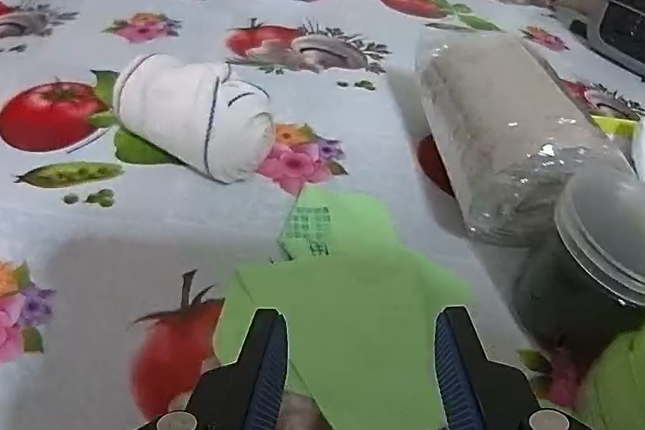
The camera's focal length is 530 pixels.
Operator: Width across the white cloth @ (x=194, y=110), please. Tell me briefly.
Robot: Maybe 4.8 centimeters.
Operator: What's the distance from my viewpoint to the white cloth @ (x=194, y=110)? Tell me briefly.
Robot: Looks like 22.1 centimeters.
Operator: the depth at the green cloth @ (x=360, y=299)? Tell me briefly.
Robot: Estimated at 20.6 centimeters.
